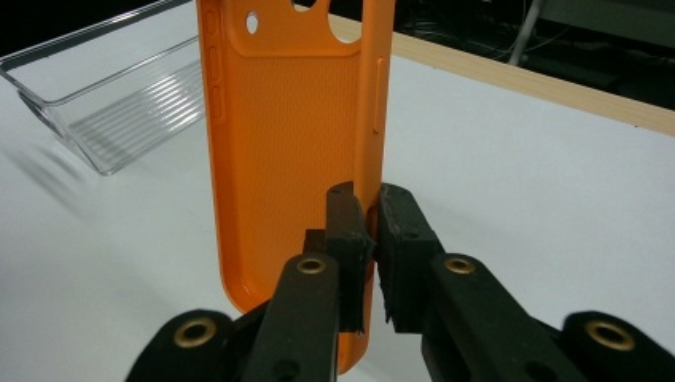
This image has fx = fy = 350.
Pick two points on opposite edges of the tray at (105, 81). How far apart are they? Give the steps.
Actual size ≈ 12.9 cm
Opposite edges: (92, 25), (139, 157)
Size in pixels = √((139 − 92)² + (157 − 25)²) = 140 px
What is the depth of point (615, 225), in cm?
24.9
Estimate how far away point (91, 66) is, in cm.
33.3
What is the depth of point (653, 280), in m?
0.220
